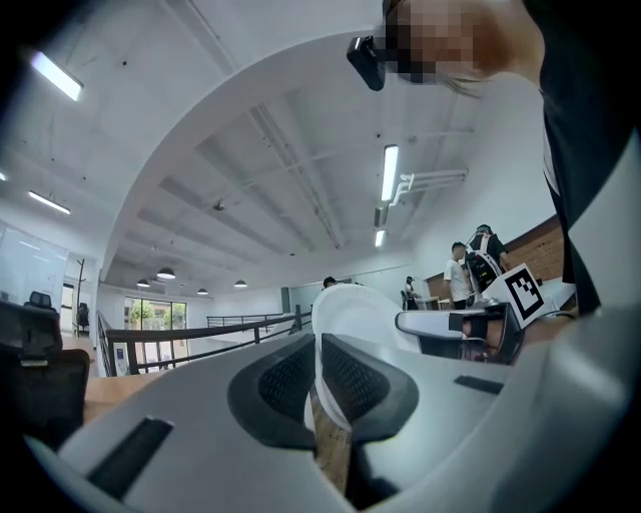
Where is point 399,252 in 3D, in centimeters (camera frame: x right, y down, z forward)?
(335.1, -27.9, 602.4)

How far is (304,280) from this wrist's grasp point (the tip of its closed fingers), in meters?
6.910

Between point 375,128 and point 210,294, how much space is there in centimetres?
985.3

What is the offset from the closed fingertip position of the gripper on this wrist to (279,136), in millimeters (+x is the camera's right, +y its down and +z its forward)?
(-591, -1847, 1721)

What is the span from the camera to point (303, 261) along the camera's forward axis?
7064 mm

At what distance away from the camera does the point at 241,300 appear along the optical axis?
7.136 metres

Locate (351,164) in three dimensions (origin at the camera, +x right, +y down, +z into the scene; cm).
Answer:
(60.8, -185.6, 266.8)

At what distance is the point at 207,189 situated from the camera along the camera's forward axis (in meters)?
2.872

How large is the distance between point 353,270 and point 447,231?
151.37 inches

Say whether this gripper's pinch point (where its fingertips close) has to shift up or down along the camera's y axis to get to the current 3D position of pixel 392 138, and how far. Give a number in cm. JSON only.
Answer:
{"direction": "up", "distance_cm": 188.1}

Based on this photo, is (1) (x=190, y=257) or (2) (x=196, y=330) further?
(1) (x=190, y=257)

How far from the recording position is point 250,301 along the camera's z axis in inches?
279.59

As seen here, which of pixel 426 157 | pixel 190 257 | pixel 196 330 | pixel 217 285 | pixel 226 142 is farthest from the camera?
pixel 217 285

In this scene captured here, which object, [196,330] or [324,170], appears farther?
[324,170]

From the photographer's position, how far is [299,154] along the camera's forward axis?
2217 millimetres

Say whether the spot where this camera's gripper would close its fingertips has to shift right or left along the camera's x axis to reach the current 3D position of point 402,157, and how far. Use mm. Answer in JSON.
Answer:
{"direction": "right", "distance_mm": 1566}

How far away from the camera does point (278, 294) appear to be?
23.032ft

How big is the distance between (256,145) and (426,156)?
3185mm

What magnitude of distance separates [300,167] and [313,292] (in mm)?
5616

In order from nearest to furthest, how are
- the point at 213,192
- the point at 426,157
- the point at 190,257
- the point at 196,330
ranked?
the point at 196,330
the point at 426,157
the point at 213,192
the point at 190,257

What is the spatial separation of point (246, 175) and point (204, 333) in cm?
292.3

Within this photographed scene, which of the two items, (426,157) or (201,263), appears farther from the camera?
(201,263)

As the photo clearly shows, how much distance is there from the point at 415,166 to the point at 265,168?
3.049 meters

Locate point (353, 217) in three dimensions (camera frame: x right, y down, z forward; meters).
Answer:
(1.029, -1.298, 4.588)

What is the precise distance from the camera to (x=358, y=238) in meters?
6.059

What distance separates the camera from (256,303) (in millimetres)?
7051

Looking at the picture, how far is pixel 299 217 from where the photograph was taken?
454.7 centimetres
